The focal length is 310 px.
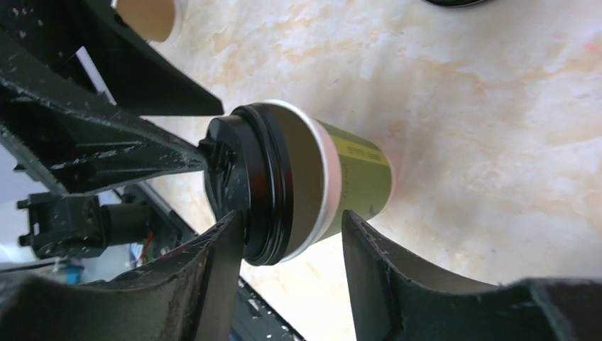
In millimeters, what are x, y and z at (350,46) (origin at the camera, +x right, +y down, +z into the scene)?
(42, -107, 260)

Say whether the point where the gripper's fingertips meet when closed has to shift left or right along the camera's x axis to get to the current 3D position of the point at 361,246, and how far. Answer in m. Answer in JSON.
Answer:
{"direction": "right", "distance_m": 0.025}

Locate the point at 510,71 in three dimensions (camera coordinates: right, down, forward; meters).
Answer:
(0.129, -0.062, 0.186)

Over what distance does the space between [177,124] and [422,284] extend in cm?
44.3

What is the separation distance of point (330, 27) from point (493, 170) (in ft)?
0.591

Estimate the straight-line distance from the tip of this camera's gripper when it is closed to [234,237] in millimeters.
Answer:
35

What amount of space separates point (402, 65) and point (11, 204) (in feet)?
1.482

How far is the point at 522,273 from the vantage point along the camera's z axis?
18.0 centimetres

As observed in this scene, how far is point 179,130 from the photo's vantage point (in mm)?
444

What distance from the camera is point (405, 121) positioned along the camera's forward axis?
22.8cm

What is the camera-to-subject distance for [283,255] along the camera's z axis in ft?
0.485

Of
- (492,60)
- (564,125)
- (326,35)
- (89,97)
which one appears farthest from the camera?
(326,35)

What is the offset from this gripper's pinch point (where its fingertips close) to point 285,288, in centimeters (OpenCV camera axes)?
(-1.1, 9.4, 15.6)

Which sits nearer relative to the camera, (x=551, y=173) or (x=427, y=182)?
(x=551, y=173)

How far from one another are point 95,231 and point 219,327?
38.3cm

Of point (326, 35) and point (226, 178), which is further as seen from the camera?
point (326, 35)

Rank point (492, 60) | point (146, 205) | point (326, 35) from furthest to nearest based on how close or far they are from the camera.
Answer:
point (146, 205)
point (326, 35)
point (492, 60)

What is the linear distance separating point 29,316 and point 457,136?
0.222 m

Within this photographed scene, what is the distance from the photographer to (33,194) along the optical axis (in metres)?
0.373

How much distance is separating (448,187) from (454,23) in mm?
112

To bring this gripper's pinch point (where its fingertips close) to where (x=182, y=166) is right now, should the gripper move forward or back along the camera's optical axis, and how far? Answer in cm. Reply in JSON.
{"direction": "forward", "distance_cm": 3.0}

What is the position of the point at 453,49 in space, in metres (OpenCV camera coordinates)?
(0.104, -0.084, 0.207)

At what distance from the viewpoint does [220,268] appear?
102 mm

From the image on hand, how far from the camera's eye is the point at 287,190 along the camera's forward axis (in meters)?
0.137

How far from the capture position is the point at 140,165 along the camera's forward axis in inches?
6.93

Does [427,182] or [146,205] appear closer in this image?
[427,182]

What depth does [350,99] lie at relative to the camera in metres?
0.259
